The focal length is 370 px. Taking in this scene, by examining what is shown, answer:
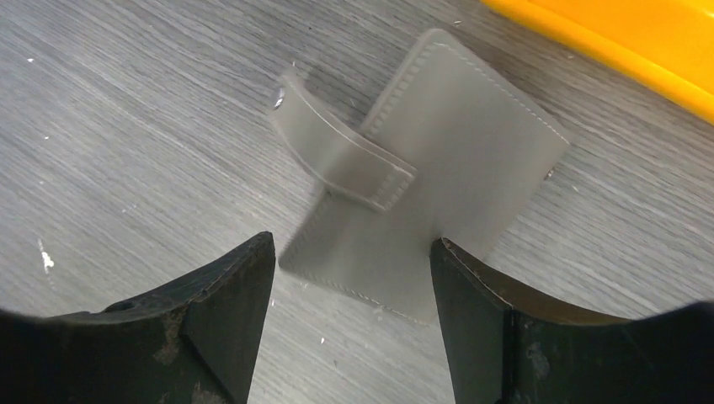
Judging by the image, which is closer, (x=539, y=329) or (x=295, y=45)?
(x=539, y=329)

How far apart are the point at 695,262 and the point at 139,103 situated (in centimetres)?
28.0

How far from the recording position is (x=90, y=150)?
217 millimetres

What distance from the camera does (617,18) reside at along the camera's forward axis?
0.108 meters

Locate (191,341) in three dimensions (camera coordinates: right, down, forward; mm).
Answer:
(-35, 29, 76)

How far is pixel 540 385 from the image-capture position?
6.3cm

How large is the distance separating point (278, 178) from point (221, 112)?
0.047m

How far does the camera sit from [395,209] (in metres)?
0.142

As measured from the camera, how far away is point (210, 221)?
205 millimetres

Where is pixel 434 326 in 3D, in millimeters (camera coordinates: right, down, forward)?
(38, 63, 184)

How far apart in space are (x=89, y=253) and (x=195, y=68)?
0.466 ft

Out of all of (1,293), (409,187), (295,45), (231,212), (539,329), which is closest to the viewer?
(539,329)

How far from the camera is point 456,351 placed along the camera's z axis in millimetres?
111

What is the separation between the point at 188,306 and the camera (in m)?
0.076

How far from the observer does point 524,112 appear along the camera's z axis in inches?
5.45

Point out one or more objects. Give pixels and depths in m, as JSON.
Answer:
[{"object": "card holder", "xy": [455, 161], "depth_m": 0.140}]

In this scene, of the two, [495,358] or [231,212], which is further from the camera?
[231,212]

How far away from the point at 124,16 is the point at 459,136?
0.623 feet
